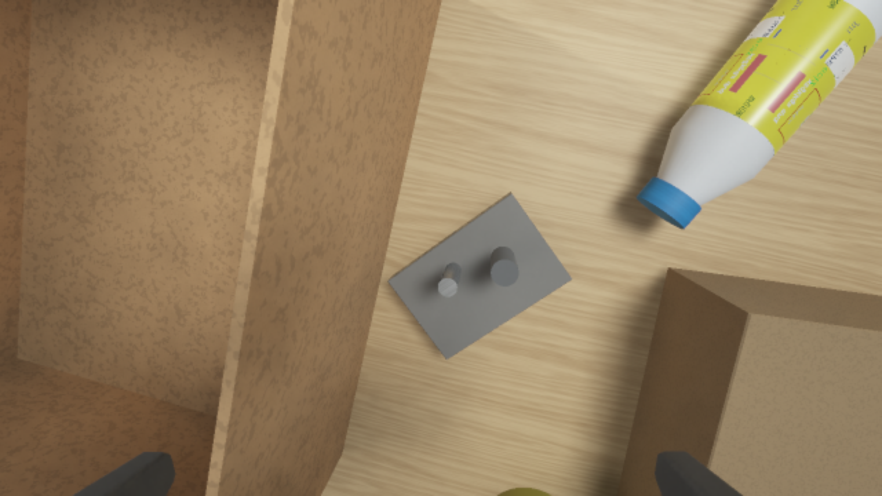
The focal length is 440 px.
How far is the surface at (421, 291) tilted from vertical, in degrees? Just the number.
90

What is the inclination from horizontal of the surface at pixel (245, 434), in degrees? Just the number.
90

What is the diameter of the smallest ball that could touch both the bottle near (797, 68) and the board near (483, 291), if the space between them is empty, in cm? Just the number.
5.4

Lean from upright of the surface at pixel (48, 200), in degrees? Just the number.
90

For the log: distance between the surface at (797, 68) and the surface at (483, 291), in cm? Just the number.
18.6

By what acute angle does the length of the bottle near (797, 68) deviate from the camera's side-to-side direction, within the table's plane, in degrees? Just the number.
54

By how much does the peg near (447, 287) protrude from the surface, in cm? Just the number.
3.8

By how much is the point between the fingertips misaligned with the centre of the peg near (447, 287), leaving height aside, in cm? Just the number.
0.5

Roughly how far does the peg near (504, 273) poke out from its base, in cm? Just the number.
3.7

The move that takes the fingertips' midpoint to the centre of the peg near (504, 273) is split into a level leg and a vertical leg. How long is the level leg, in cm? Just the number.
2.7

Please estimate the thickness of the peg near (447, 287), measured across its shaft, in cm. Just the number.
1.0

